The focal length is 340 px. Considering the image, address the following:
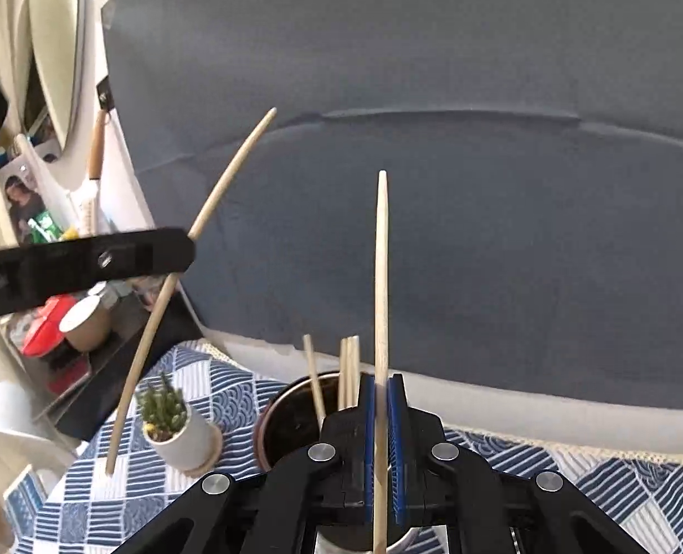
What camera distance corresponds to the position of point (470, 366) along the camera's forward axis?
14.43 inches

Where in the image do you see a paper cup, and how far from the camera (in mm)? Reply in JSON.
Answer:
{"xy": [86, 323], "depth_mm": 465}

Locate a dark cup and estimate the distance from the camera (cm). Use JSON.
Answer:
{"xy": [288, 425], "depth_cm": 23.5}

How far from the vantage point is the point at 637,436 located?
0.268 metres

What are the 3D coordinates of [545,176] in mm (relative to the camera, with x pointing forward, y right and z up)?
(219, 153, 80)

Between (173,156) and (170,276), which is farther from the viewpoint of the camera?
(173,156)

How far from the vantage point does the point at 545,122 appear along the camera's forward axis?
197 mm

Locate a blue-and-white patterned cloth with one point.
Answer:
[651, 509]

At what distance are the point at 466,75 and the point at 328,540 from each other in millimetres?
409

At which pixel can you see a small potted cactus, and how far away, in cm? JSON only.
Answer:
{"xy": [174, 431], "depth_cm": 32.5}

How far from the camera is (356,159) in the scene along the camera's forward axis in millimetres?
289

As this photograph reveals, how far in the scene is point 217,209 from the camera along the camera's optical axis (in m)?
0.414

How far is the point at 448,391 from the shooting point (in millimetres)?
400

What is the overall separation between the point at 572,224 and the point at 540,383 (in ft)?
0.657

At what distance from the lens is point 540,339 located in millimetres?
300

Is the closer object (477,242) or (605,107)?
(605,107)

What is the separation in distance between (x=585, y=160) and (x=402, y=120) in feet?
0.481

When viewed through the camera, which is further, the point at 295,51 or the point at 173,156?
the point at 173,156

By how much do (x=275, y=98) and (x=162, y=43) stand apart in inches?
8.09

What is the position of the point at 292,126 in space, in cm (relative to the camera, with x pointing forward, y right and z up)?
(29.9, -4.8, 14.3)

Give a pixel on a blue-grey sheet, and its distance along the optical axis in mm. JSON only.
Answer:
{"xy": [485, 209], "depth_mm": 259}

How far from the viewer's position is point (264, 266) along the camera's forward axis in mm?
432
